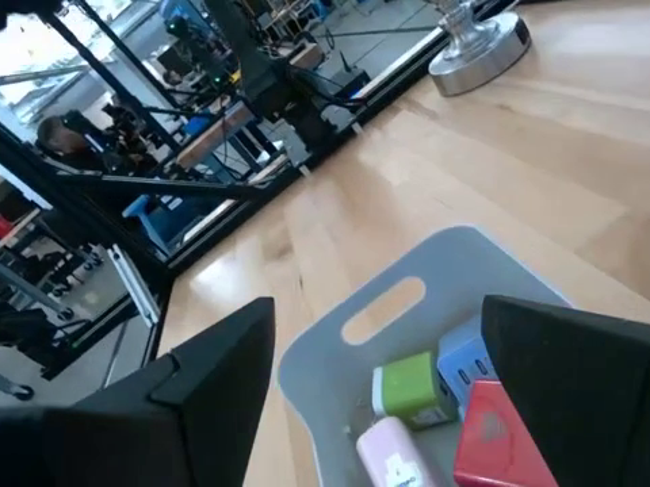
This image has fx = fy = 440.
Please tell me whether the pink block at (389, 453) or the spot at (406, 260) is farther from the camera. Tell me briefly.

The more distant is the spot at (406, 260).

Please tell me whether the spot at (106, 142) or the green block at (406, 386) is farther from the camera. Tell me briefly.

The more distant is the spot at (106, 142).

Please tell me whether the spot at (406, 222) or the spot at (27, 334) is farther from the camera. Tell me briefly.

The more distant is the spot at (27, 334).

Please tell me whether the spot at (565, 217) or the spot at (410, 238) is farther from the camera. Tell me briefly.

The more distant is the spot at (410, 238).

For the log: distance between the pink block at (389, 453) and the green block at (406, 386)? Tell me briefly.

Approximately 0.043 metres.

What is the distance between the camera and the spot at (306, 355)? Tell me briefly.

I'd say 0.255 metres.

